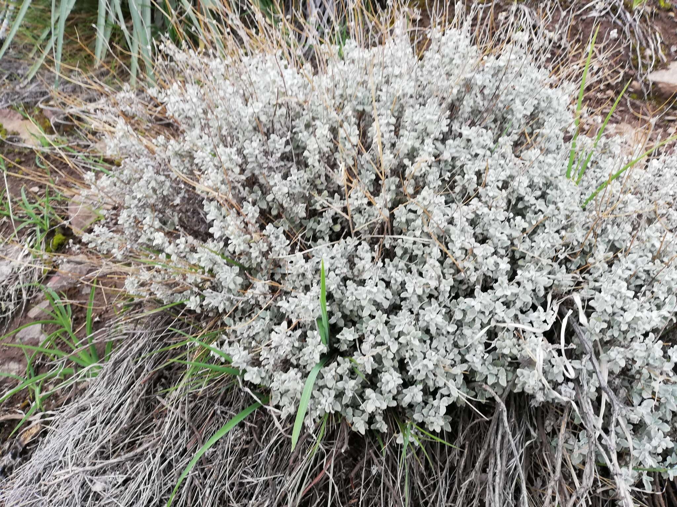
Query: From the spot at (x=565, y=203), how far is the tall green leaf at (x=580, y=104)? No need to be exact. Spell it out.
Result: One hundred sixty-five millimetres
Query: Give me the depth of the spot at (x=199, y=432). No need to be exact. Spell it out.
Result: Five hundred forty-two millimetres
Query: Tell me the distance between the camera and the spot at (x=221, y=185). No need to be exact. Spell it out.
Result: Five hundred seventeen millimetres
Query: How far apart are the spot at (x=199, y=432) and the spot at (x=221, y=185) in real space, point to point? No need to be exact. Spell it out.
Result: Two hundred thirty-five millimetres
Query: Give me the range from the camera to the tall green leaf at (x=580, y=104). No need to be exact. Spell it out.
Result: Six hundred thirteen millimetres
